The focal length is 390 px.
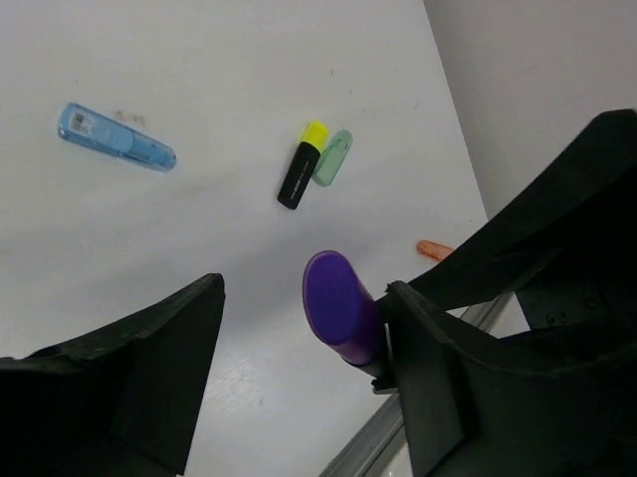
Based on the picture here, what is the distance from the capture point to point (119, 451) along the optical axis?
7.6cm

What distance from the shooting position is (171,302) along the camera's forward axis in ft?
0.370

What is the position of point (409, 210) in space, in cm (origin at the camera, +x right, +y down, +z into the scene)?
(13.0, -4.6, 55.9)

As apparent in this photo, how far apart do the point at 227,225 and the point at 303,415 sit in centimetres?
20.7

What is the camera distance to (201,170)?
1.150ft

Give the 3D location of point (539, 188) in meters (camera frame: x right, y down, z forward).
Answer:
(0.074, -0.018, 0.130)

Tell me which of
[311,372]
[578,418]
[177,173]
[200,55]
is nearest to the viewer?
[578,418]

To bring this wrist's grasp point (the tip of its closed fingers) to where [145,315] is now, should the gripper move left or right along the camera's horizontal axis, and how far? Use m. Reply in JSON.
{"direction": "left", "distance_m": 0.039}

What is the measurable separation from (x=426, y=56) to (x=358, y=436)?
1.904ft

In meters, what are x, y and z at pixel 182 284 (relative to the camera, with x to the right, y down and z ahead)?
(-0.114, 0.036, 0.327)

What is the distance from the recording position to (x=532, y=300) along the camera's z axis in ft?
0.560

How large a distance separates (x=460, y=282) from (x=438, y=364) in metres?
0.073

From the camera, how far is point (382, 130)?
537 mm

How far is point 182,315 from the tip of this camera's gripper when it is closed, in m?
0.053

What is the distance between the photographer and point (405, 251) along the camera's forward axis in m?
0.540

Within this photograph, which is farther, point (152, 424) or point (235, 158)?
point (235, 158)

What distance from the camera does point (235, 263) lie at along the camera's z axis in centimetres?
36.3

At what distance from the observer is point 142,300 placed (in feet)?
0.999

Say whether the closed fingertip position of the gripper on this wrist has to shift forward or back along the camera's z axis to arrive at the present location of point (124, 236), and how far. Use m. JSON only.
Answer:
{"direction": "forward", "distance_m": 0.151}

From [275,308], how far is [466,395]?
0.328m

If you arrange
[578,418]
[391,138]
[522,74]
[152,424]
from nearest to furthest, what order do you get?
[578,418] < [152,424] < [391,138] < [522,74]

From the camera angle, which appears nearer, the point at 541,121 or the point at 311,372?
the point at 311,372

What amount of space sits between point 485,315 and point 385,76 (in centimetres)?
43.5

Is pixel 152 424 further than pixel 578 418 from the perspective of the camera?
Yes

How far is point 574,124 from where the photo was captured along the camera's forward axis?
0.614m

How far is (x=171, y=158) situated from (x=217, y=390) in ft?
0.662

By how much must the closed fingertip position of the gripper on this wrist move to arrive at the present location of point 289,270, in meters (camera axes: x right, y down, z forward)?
(-0.024, 0.013, 0.254)
